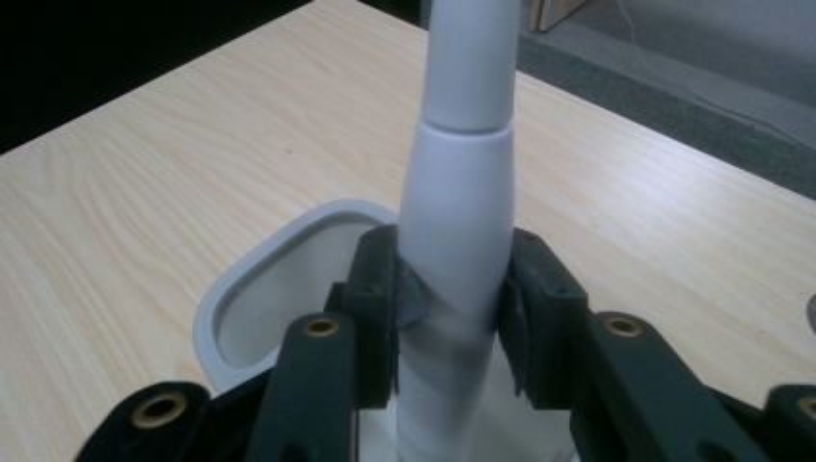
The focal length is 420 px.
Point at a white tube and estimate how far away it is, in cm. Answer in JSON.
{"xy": [457, 193], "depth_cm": 7.8}
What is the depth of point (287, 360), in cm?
6.1
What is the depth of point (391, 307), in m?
0.07
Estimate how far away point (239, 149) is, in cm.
33.3
